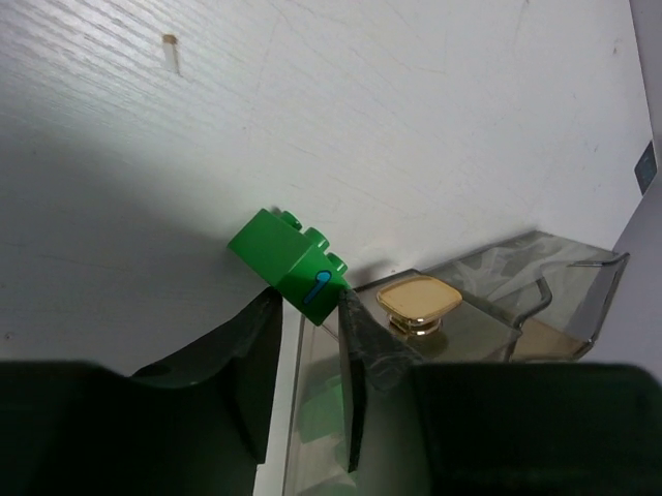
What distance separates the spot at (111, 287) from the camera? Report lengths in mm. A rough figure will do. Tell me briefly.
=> 125mm.
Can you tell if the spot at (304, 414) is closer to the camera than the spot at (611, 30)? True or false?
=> True
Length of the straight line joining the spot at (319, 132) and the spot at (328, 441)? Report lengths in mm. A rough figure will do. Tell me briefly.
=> They're about 195mm apart.
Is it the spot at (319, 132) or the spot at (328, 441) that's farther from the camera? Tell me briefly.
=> The spot at (328, 441), I'd say.
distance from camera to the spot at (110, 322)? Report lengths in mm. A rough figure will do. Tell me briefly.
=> The spot at (110, 322) sits about 130mm away.
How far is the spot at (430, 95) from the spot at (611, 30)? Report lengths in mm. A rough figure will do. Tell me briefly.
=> Somewhere around 178mm.
